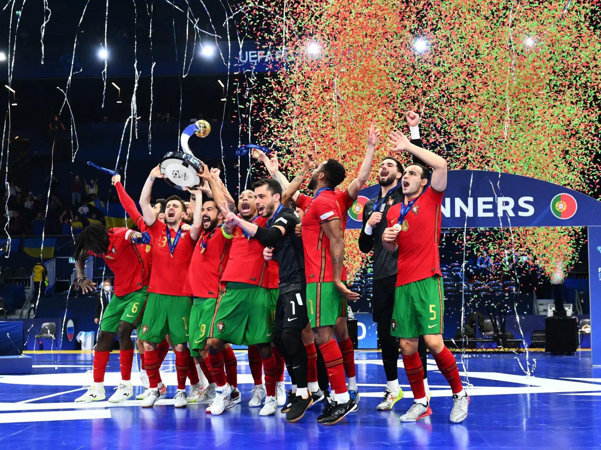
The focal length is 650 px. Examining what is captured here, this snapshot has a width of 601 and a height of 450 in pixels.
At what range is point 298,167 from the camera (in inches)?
886

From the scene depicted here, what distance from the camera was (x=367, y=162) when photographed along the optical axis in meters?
5.86

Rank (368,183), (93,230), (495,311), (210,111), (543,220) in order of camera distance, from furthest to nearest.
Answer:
(210,111)
(368,183)
(495,311)
(543,220)
(93,230)

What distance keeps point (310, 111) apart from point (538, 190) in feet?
44.3

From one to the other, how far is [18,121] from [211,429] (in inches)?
968

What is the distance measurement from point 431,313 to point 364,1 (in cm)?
1981

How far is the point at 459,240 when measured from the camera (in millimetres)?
22529

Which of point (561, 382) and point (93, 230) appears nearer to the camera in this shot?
point (93, 230)

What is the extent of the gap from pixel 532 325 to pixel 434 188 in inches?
469

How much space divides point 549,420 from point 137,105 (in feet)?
78.1

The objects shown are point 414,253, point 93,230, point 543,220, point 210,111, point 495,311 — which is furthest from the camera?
point 210,111

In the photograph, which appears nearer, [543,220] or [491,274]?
[543,220]

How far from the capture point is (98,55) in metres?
23.4

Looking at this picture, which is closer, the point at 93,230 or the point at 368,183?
the point at 93,230

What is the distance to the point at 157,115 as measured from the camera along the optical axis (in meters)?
25.8

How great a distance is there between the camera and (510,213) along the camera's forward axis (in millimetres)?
10633

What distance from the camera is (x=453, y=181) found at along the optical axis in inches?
421

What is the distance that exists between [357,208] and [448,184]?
153 centimetres

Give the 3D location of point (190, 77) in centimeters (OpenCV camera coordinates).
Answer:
(-413, -553, 2421)

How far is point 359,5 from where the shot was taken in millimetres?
23171

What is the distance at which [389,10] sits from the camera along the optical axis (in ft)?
76.0

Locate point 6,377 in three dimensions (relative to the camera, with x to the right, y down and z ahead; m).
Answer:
(-4.65, 2.42, 10.19)

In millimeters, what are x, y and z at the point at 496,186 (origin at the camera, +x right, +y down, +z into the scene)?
(3215, -633, 10684)
